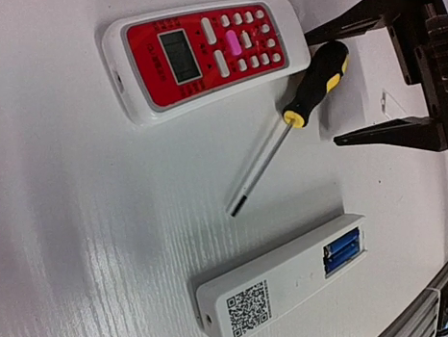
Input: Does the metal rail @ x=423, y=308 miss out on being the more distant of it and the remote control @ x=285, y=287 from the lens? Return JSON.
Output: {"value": "no"}
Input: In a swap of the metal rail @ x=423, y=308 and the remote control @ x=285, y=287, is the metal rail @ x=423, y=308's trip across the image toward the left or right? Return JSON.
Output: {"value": "left"}
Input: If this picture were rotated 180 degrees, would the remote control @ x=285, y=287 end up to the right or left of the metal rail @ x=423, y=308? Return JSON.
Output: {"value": "right"}
